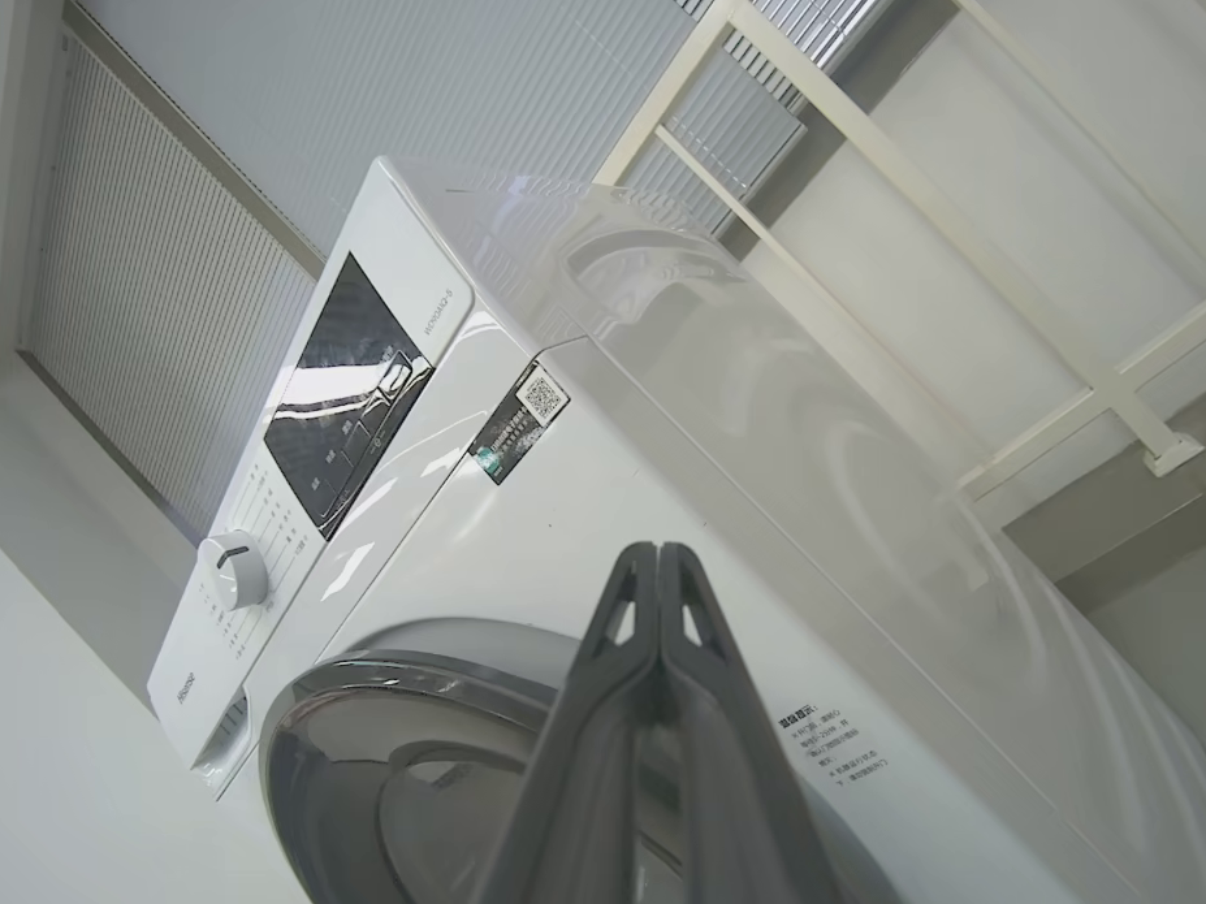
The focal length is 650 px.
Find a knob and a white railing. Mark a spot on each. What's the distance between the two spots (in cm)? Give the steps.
Knob: pixel (228, 552), depth ~ 42.6 cm
White railing: pixel (1118, 380), depth ~ 90.2 cm
Gap across the image ~ 96.5 cm
Depth gap = 90.2 - 42.6 = 47.6 cm
Total distance = sqrt(gap across the image**2 + depth gap**2) = sqrt(96.5**2 + 47.6**2) = 107.6 cm
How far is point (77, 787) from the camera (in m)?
1.296
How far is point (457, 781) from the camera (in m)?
0.438
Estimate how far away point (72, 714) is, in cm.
135.6
